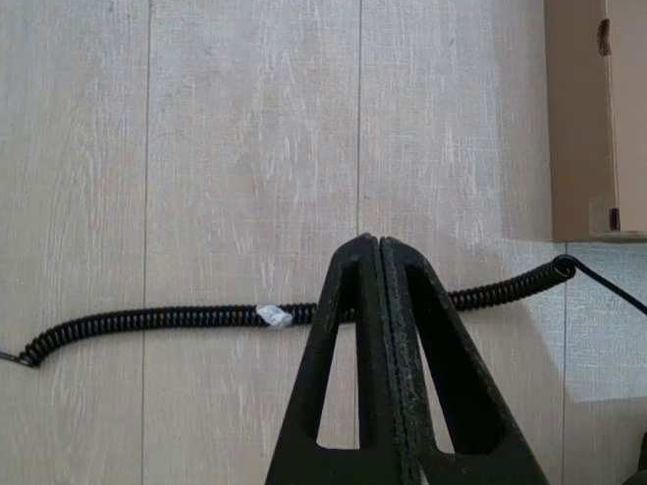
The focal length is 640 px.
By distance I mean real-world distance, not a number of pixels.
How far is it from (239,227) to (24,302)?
221 millimetres

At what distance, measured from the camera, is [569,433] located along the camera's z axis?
621mm

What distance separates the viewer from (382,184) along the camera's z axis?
638 mm

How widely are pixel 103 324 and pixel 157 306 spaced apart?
5.3cm

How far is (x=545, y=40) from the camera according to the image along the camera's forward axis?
0.645 m

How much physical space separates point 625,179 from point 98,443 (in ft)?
1.896

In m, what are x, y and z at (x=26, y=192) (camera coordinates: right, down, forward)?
(-0.292, -0.047, 0.625)

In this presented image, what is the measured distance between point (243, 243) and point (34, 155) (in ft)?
0.725

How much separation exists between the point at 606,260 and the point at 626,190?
0.232ft

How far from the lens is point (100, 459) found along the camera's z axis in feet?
1.989

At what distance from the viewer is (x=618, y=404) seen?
626 mm

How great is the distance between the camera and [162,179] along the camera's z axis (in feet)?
2.071

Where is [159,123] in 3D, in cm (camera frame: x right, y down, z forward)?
(-16.3, -11.6, 63.5)

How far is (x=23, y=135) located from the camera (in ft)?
2.063

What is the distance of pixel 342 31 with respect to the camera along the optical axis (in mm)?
649

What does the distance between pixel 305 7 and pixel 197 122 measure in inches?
6.18

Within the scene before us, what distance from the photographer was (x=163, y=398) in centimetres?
61.3

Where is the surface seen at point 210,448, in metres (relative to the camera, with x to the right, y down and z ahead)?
(-0.112, 0.201, 0.610)
